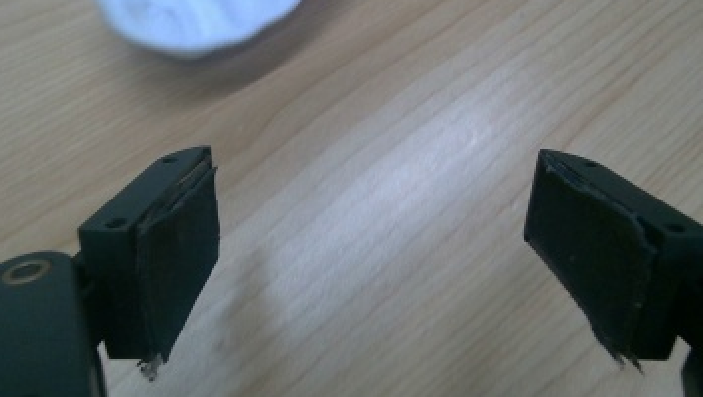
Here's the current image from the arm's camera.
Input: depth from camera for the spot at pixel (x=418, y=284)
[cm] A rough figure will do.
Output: 13 cm.
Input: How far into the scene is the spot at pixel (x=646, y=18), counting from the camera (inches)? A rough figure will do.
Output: 7 in.
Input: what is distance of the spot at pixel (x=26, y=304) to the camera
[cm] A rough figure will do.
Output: 6 cm.
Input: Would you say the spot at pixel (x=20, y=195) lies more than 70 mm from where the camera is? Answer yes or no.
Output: Yes.
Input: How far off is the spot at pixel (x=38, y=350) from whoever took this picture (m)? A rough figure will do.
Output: 0.05 m.
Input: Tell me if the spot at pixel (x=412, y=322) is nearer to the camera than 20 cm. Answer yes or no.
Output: Yes.
